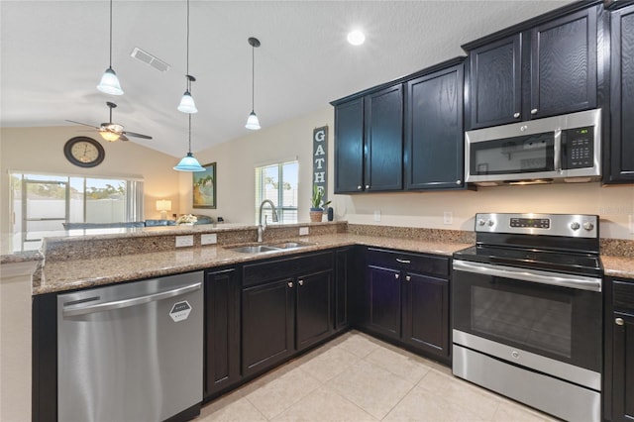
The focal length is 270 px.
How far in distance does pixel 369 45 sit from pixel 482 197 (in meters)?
1.74

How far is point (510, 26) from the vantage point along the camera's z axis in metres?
2.04

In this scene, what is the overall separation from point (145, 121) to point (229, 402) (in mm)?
5993

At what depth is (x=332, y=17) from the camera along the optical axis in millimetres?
2252

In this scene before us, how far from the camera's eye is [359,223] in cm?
345

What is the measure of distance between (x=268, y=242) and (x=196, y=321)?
1.17 metres

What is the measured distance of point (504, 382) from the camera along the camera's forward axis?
1.82m

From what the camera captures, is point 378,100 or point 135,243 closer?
point 135,243

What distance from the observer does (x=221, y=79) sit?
3615mm

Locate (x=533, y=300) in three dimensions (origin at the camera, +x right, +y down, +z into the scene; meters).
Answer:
(1.38, 0.57, 1.72)

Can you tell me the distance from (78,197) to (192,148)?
2900 millimetres

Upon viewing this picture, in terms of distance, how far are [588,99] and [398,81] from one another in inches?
56.9

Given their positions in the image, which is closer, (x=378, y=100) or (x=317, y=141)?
(x=378, y=100)

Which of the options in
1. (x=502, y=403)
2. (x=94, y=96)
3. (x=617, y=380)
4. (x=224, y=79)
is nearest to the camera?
(x=617, y=380)

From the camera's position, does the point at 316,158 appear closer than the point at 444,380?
No

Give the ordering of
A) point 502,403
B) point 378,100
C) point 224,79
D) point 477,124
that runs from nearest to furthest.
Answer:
point 502,403 < point 477,124 < point 378,100 < point 224,79

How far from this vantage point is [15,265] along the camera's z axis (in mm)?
1254

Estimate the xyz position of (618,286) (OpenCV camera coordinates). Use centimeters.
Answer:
(166, 42, 149)

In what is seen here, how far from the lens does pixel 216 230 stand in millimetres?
2301

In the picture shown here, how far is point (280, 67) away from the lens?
309cm

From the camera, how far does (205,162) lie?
704 cm

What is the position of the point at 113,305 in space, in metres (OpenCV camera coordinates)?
(-0.99, 0.46, 1.31)

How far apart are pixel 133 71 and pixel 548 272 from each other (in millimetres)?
5063
